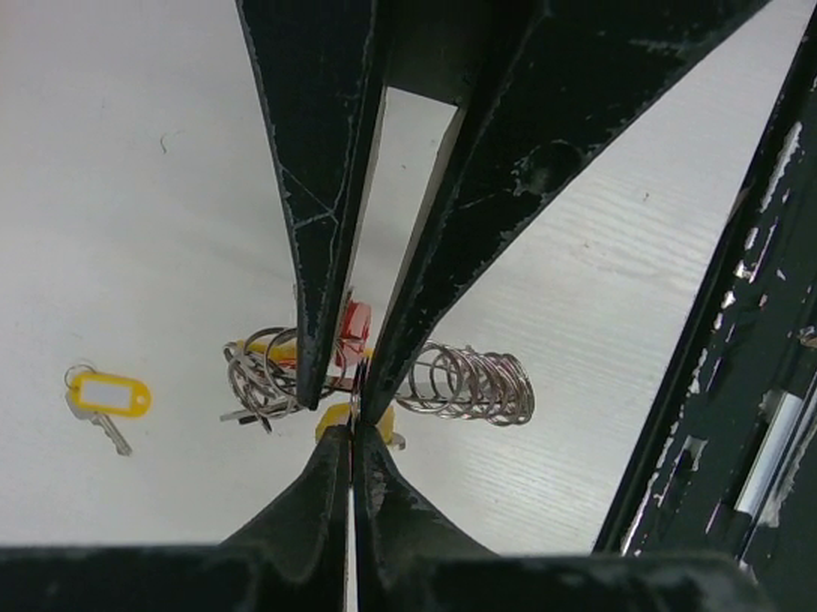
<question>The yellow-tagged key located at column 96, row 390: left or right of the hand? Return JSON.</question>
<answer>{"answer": "left"}</answer>
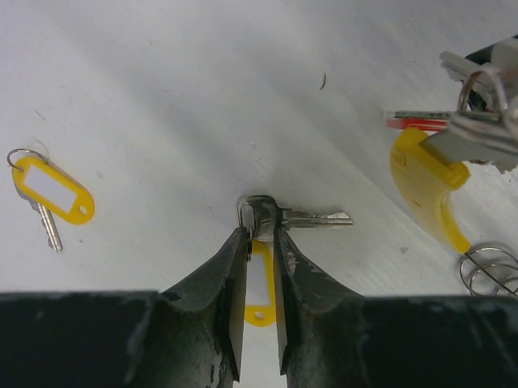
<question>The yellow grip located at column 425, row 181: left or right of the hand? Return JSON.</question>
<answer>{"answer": "right"}</answer>
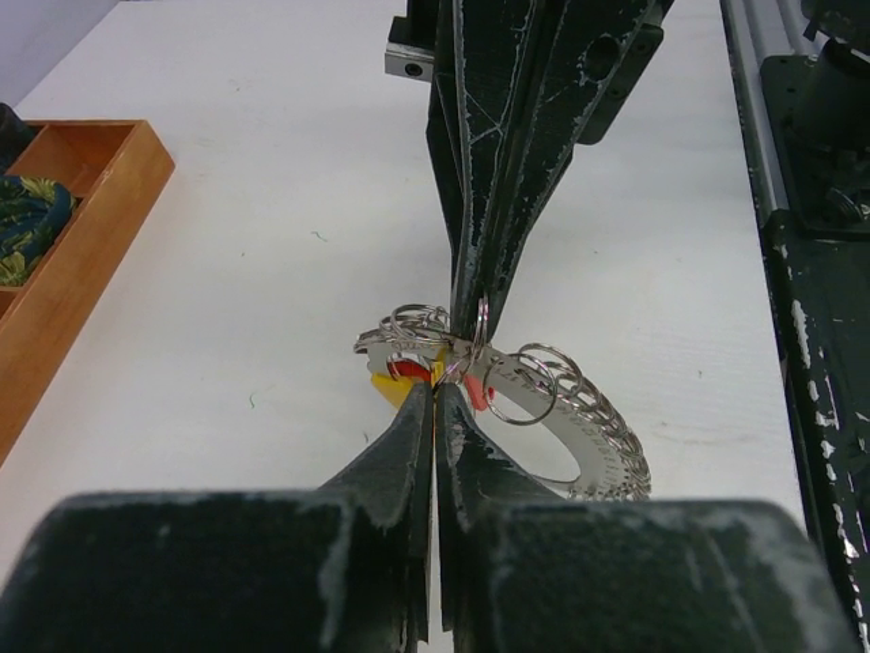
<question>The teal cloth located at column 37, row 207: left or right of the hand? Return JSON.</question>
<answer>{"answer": "left"}</answer>
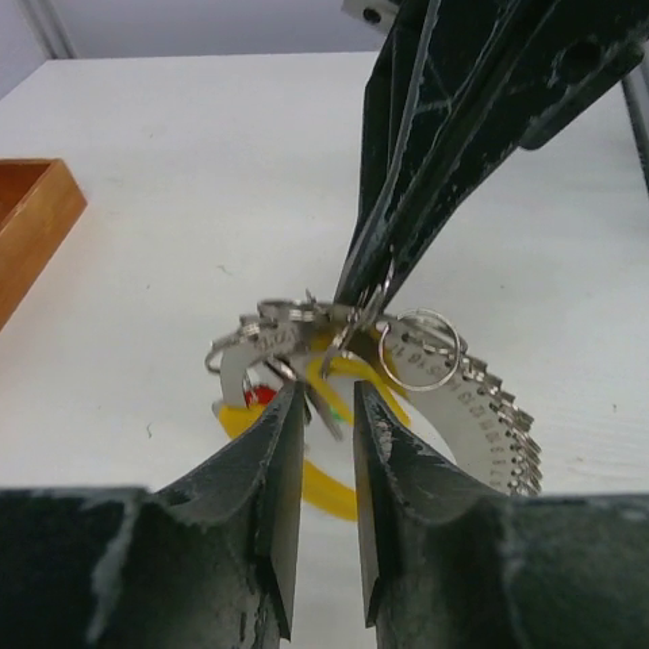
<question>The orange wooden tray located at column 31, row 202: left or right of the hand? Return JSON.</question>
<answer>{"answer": "left"}</answer>
